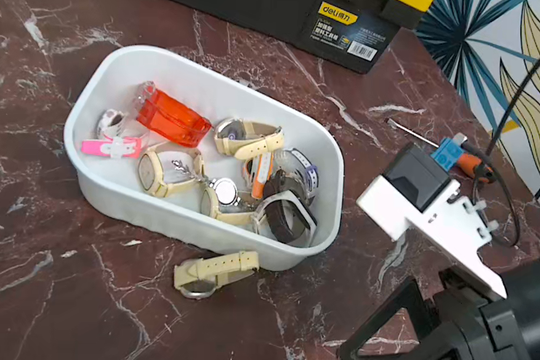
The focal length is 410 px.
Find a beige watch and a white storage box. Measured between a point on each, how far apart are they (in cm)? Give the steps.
Beige watch: at (243, 138), depth ≈ 46.3 cm
White storage box: at (210, 94), depth ≈ 43.6 cm
Difference in the image plane ≈ 4.9 cm
Depth difference = 46.3 - 43.6 = 2.7 cm
Total distance = √(difference in the image plane² + depth difference²) = √(4.9² + 2.7²) = 5.6 cm
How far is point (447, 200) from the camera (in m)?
0.233
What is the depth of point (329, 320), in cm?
42.4
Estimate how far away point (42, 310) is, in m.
0.315
